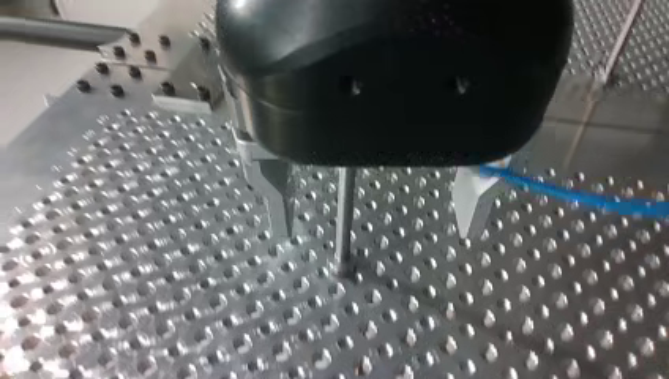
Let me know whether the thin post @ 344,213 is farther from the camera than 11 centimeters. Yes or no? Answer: yes
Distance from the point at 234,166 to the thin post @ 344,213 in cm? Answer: 12.4 centimeters
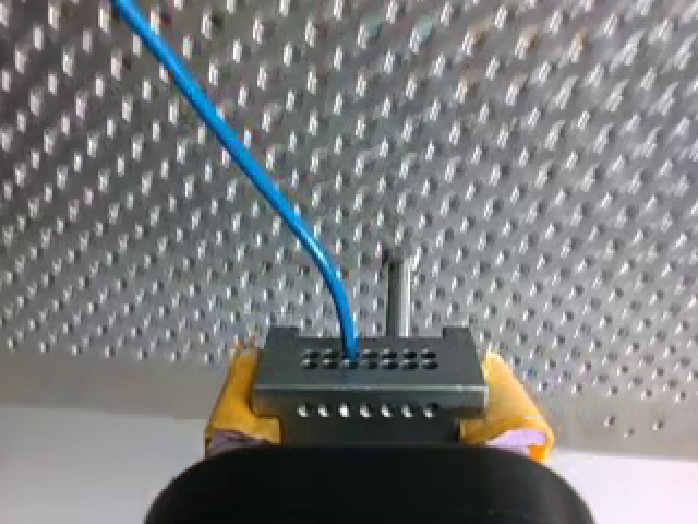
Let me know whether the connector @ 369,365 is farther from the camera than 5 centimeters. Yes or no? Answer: yes
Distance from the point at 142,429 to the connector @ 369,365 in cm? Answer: 75.7 centimeters
